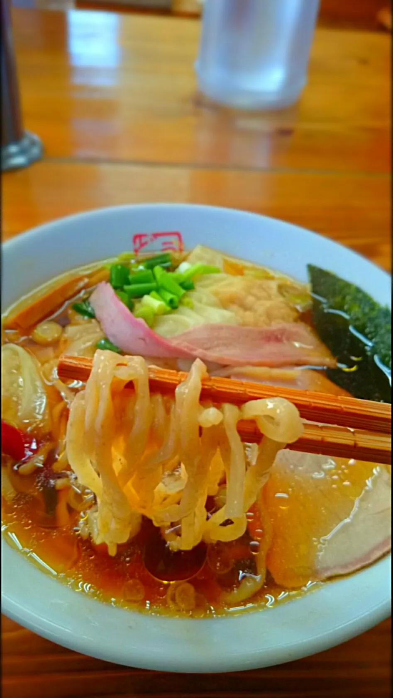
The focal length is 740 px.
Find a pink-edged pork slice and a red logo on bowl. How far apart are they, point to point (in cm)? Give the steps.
Pink-edged pork slice: pixel (210, 338), depth ~ 33.7 cm
Red logo on bowl: pixel (157, 242), depth ~ 38.2 cm
Difference in the image plane ~ 5.7 cm
Depth difference = 38.2 - 33.7 = 4.5 cm
Distance = sqrt(difference in the image plane**2 + depth difference**2) = sqrt(5.7**2 + 4.5**2) = 7.3 cm
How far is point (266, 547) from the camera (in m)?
0.285
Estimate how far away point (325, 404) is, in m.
0.254
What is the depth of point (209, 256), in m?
0.382
